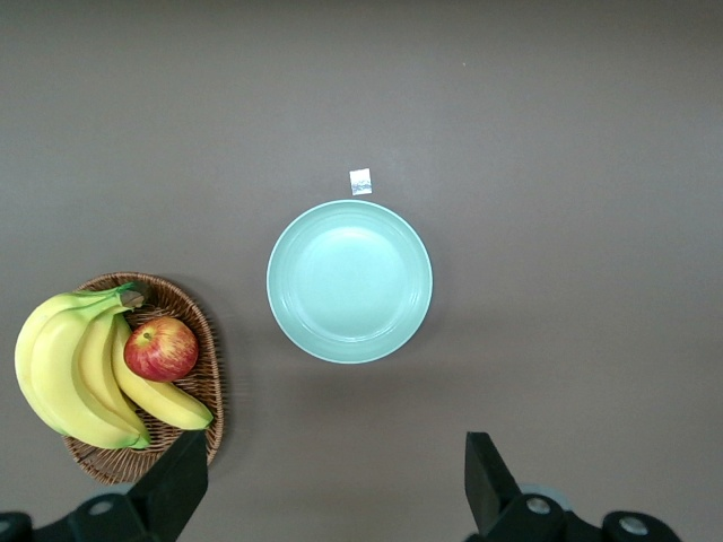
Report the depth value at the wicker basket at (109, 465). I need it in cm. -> 55.6
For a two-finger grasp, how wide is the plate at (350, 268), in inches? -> 7.8
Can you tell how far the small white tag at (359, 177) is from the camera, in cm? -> 53.9
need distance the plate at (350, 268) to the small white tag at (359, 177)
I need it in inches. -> 4.4
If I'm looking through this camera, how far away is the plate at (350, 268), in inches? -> 21.4
